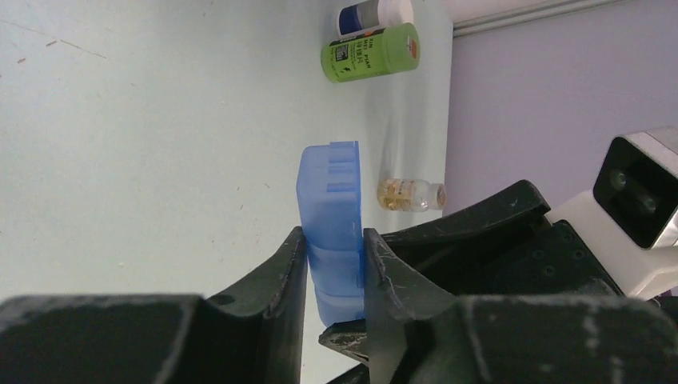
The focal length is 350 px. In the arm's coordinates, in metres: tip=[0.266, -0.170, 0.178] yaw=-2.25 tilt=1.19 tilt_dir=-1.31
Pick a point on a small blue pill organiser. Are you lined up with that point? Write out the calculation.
Small blue pill organiser: at (328, 179)
Where the gripper would land if it went straight down: (142, 216)
Error right in the picture ≈ -0.028 m, after correcting for the viewing angle (in raw pixels, the point is right of the landing spot)
Error up in the picture ≈ 0.024 m
Picture right, in the arm's axes = (cos(yaw), sin(yaw)) = (cos(-2.25), sin(-2.25)) = (-0.628, -0.778)
Picture up, in the arm's axes = (-sin(yaw), cos(yaw)) = (0.778, -0.628)
Move = error right × picture right + error up × picture up = -0.028 × (-0.628, -0.778) + 0.024 × (0.778, -0.628) = (0.036, 0.007) m
Target = tip + move = (0.266, -0.170) + (0.036, 0.007) = (0.302, -0.163) m
Length of the move = √(0.036² + 0.007²) = 0.037 m
Lined up (within 0.02 m)? 0.037 ≥ 0.02, so no
